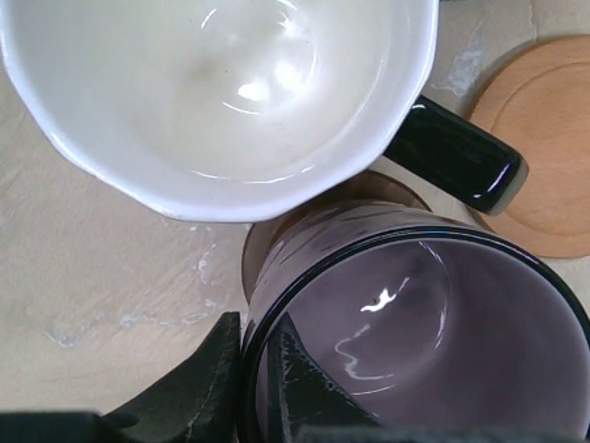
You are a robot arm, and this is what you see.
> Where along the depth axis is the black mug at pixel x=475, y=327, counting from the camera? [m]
0.182 m
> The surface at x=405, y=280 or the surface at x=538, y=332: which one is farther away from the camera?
the surface at x=405, y=280
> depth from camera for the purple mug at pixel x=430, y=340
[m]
0.205 m
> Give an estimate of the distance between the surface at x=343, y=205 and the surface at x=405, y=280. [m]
0.040 m
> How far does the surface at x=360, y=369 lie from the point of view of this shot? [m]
0.209 m
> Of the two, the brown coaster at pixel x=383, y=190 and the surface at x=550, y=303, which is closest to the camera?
the surface at x=550, y=303
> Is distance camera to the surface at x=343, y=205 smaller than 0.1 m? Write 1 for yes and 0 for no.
0
